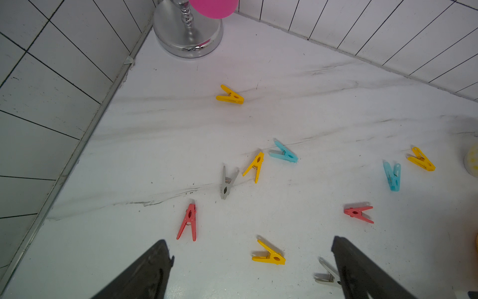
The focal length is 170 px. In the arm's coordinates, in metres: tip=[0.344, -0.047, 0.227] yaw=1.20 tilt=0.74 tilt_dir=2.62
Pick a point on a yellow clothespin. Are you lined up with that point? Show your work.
Yellow clothespin: pixel (270, 255)
Spot straight below the gripper: (229, 211)
Error right in the picture ~ 0.072 m
Error up in the picture ~ -0.066 m
Picture right, in the arm's axes = (cos(yaw), sin(yaw)) = (cos(1.20), sin(1.20)) = (0.362, 0.932)
Picture up, in the arm's axes = (-sin(yaw), cos(yaw)) = (-0.932, 0.362)
Move = error right * picture right + error up * picture up = 0.072 * (0.362, 0.932) + (-0.066) * (-0.932, 0.362) = (0.088, 0.043) m
Goal = tip + move = (0.344, -0.047) + (0.088, 0.043) = (0.432, -0.004) m
Distance to move = sqrt(0.088**2 + 0.043**2) = 0.098 m
Lined up (within 0.02 m)? 0.098 >= 0.02, so no
